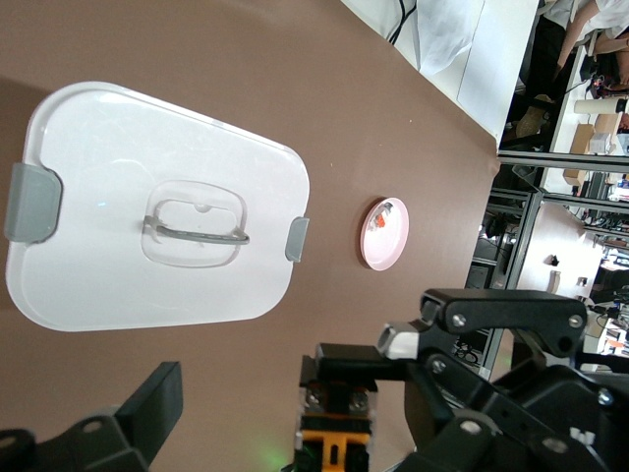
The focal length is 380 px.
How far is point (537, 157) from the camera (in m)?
1.250
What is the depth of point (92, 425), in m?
0.105
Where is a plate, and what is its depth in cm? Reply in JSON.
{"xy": [385, 226], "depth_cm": 93.7}
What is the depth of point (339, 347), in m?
0.159
